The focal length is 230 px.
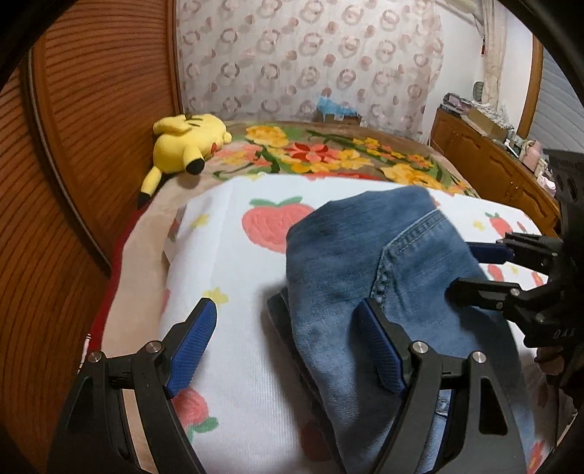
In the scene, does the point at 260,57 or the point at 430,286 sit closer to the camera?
the point at 430,286

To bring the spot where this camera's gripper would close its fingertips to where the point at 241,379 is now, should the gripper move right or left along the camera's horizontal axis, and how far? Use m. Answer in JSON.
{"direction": "left", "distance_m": 0.028}

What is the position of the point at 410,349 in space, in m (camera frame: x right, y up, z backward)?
(0.045, -0.037, -0.067)

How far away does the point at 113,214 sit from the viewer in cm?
49.2

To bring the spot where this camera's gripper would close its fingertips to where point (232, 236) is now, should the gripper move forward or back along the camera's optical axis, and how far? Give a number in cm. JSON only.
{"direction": "forward", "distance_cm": 6.7}

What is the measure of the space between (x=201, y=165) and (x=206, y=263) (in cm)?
49.7

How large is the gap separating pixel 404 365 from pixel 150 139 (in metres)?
0.887

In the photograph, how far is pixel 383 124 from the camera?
5.296 ft

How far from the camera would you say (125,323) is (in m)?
0.339

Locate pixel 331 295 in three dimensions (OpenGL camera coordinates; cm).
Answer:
(2.3, -2.4, -10.9)

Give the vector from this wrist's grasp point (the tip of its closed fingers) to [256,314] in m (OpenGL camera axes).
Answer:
(-0.021, -0.012, -0.022)

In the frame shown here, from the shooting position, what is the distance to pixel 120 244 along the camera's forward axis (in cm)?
44.7

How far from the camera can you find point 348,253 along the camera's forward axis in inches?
4.28

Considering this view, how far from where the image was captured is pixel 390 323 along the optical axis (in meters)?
0.084

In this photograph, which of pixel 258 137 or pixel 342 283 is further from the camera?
pixel 258 137

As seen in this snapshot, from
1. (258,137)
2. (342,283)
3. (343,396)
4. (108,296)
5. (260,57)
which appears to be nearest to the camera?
(343,396)

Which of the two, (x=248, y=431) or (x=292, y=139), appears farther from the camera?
(x=292, y=139)

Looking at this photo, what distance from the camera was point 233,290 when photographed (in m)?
0.163

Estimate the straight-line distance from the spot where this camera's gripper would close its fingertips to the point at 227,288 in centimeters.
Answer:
5.5

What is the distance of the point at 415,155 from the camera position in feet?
3.341

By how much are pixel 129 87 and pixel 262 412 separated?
32.15 inches

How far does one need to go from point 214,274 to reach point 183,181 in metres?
0.572

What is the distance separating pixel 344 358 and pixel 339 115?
176.5 centimetres

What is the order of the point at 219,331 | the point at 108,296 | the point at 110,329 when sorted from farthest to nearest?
the point at 108,296 → the point at 110,329 → the point at 219,331

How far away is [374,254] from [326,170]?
0.747 metres

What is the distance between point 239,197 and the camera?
0.234m

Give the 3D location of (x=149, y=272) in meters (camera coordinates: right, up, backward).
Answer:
(-0.279, -0.053, -0.402)
